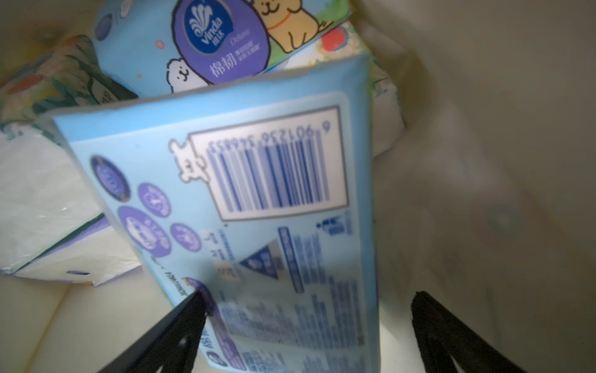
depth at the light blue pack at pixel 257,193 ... 6.6 centimeters.
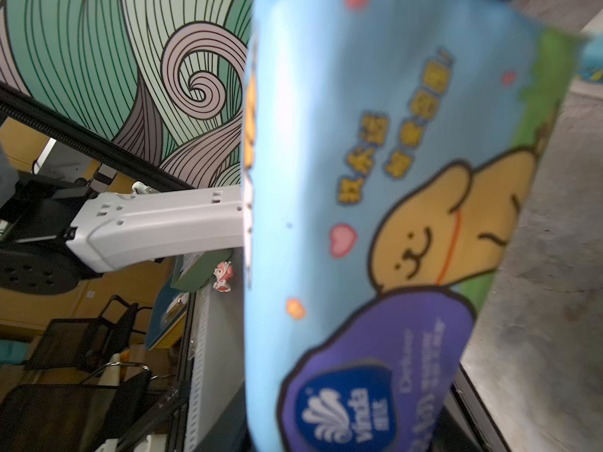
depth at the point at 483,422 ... 19.3 centimeters.
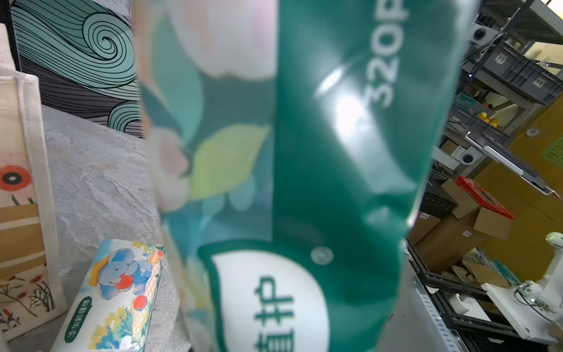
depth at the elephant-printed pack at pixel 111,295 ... 28.5 centimeters.
